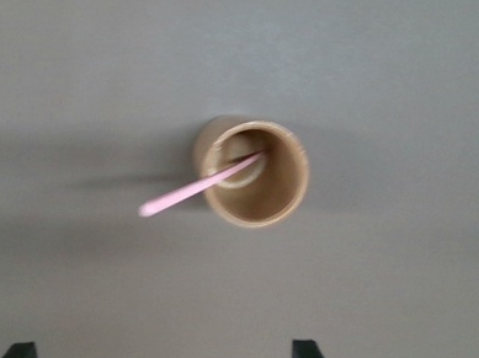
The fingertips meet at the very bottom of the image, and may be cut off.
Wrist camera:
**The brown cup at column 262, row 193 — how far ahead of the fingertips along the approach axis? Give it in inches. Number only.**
10

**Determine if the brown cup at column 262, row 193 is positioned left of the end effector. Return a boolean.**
false

